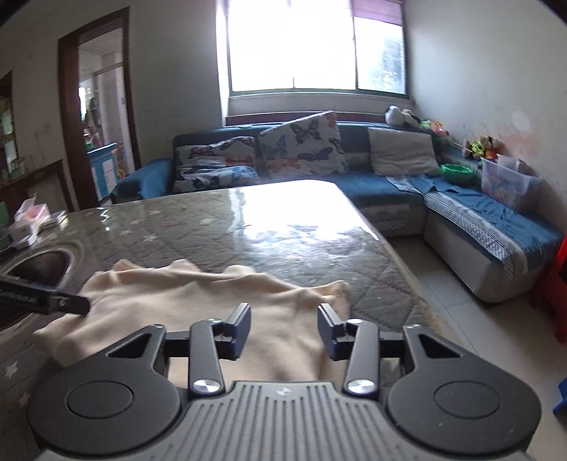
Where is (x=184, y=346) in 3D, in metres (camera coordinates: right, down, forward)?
(-0.035, 0.035, 0.083)

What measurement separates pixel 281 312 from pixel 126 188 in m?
1.429

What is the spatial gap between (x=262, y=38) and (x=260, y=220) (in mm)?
2750

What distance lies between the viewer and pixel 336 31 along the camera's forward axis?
2.096 metres

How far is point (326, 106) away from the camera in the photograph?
2.435 meters

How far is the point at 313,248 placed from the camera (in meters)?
0.332

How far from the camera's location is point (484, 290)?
40.14 inches

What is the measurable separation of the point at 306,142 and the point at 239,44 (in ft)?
5.056

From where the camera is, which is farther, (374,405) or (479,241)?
(479,241)

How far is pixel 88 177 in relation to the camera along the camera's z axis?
6.791 ft

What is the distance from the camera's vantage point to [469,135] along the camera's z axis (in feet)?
5.567

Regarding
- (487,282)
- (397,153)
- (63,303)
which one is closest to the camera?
(63,303)

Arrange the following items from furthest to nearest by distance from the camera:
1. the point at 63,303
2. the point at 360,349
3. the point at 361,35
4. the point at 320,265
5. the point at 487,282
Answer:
the point at 361,35
the point at 487,282
the point at 320,265
the point at 63,303
the point at 360,349

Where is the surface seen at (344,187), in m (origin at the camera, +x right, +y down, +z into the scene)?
(0.380, -0.365, 1.566)

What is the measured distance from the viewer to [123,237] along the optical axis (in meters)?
0.394

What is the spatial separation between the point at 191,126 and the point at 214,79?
17.07 inches

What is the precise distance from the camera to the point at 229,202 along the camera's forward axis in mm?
495

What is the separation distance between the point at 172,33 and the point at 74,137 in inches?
53.10

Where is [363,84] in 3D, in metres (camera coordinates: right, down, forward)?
(0.892, -1.812, 2.433)

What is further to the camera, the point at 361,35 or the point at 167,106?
the point at 361,35

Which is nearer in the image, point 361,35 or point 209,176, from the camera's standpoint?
point 209,176

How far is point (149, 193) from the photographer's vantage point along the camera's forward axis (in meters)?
1.375

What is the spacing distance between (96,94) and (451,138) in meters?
4.755
